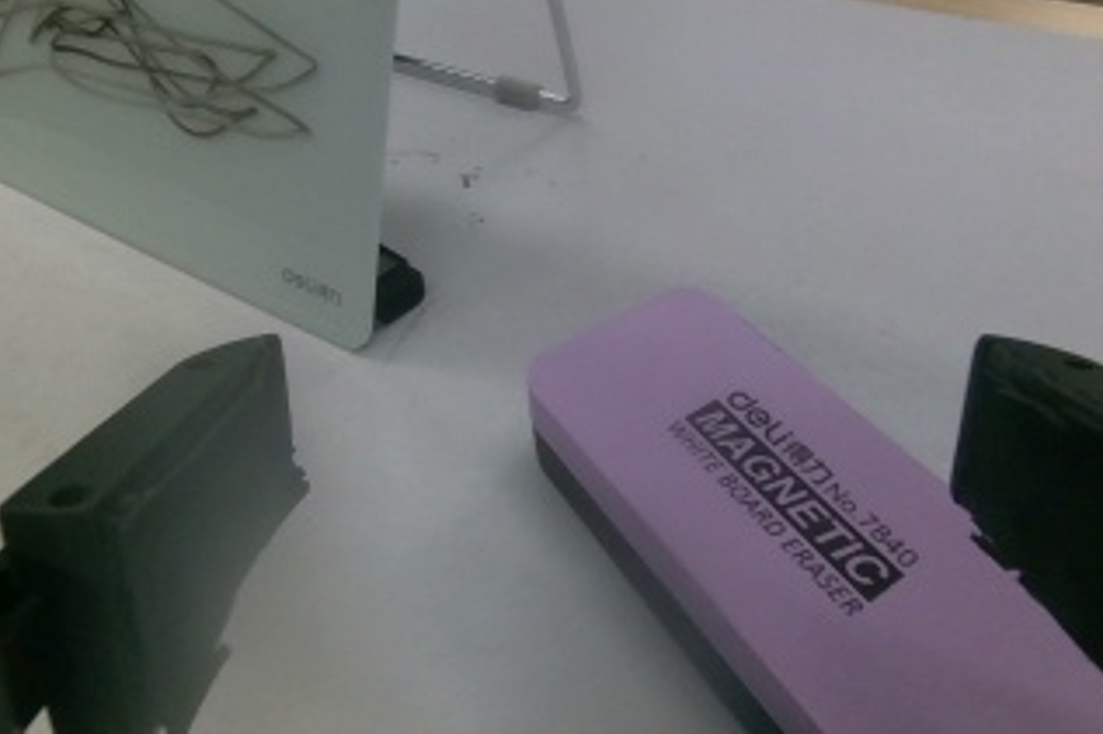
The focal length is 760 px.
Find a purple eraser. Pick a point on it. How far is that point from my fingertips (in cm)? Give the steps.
Where the fingertips would meet: at (611, 360), depth ≈ 11.2 cm
Purple eraser: at (791, 533), depth ≈ 13.1 cm
Ahead = object depth − fingertip depth = 13.1 − 11.2 = 1.9 cm
Right of the fingertips ≈ 3.3 cm
Down from the fingertips ≈ 3.1 cm
Total distance = √(ahead² + right² + down²) = √(1.9² + 3.3² + 3.1²) = 4.9 cm
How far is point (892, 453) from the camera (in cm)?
14.2
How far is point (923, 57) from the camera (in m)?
0.32
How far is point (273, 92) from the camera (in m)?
0.19
